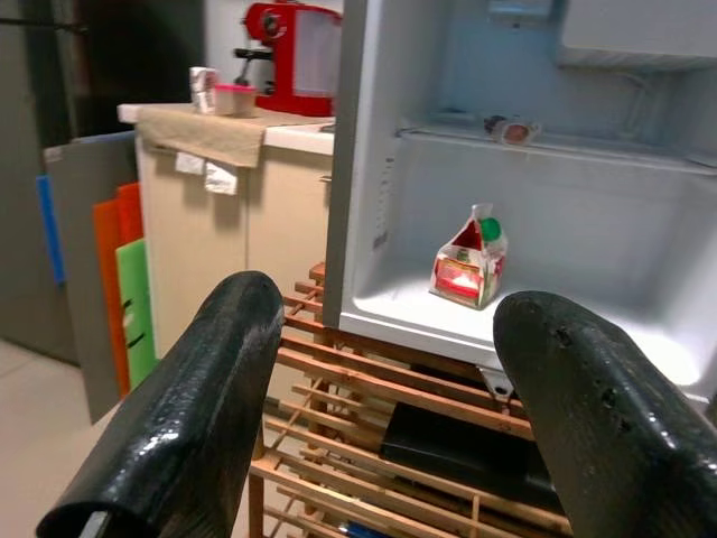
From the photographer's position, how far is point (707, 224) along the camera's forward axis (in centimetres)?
46.0

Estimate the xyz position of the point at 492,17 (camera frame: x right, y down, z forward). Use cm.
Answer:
(19.3, -35.5, 64.8)

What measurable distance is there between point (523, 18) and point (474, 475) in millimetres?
613

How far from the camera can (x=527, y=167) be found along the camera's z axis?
561mm

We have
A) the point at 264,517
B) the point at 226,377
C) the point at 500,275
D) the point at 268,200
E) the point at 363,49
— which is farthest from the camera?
the point at 268,200

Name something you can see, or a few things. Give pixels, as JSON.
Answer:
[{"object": "wire shelf", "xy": [559, 145]}]

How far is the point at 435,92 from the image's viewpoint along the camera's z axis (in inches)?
25.92

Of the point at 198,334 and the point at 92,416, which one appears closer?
the point at 198,334

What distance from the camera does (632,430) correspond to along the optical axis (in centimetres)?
6.0

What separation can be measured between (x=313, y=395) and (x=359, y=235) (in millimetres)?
330

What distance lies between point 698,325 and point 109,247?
1.148 m

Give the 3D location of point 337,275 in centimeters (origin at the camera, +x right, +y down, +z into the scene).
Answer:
(-2.3, 1.2, 50.3)

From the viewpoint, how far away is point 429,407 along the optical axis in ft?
1.445

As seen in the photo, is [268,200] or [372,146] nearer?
[372,146]

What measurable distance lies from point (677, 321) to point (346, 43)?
0.447 m

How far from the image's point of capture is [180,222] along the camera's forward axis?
1.086 meters

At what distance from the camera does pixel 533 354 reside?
86 mm

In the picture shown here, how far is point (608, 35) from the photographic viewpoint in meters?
0.430
